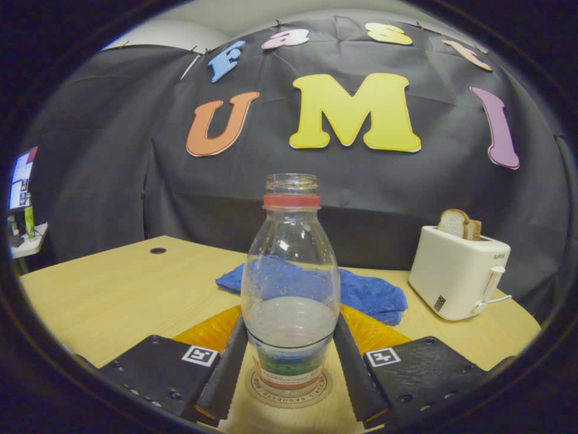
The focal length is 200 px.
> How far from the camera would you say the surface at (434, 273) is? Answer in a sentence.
Relative to the camera, the surface at (434, 273) sits at a depth of 28.4 centimetres.
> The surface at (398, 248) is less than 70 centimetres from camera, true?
yes
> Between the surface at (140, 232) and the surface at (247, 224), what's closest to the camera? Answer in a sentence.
Checking the surface at (140, 232) against the surface at (247, 224), the one with less depth is the surface at (247, 224).
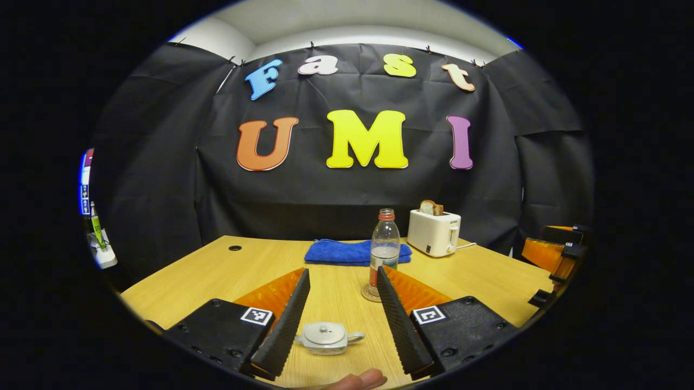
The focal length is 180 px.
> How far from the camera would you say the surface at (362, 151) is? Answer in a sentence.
Relative to the camera, the surface at (362, 151) sits at a depth of 65.5 centimetres.
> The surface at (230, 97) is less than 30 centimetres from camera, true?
no
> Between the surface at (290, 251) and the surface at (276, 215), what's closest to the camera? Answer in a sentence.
Checking the surface at (290, 251) against the surface at (276, 215), the one with less depth is the surface at (290, 251).
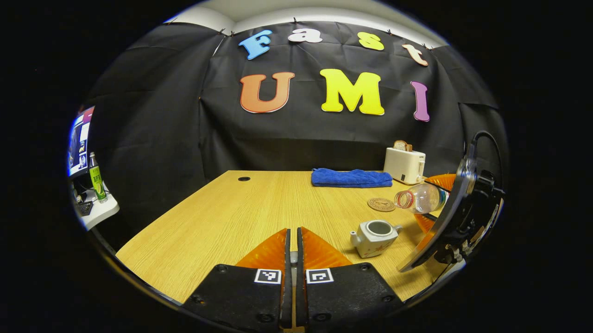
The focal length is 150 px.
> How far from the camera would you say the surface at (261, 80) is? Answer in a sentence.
Relative to the camera, the surface at (261, 80) sits at a depth of 64.9 centimetres.
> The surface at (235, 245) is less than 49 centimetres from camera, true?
yes
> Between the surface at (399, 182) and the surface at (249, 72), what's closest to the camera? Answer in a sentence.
Checking the surface at (399, 182) against the surface at (249, 72), the one with less depth is the surface at (399, 182).
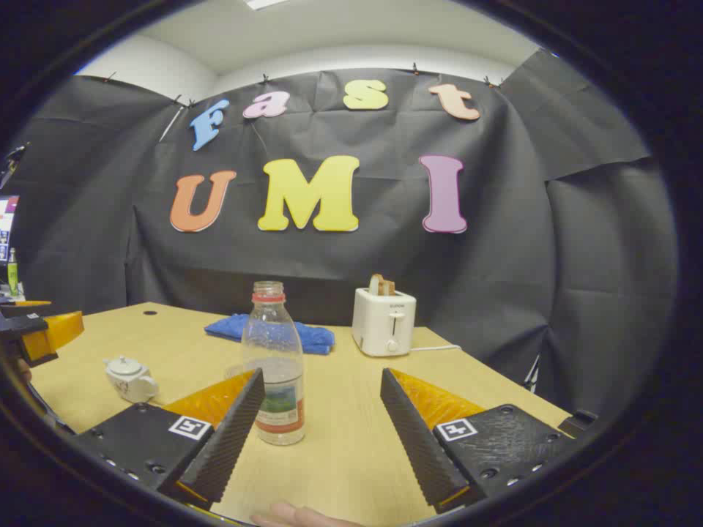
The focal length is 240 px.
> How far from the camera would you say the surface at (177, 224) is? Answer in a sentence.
Relative to the camera, the surface at (177, 224) sits at a depth of 84.5 centimetres.
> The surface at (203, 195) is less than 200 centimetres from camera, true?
yes
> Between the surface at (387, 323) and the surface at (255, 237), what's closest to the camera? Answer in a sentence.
Checking the surface at (387, 323) against the surface at (255, 237), the one with less depth is the surface at (387, 323).
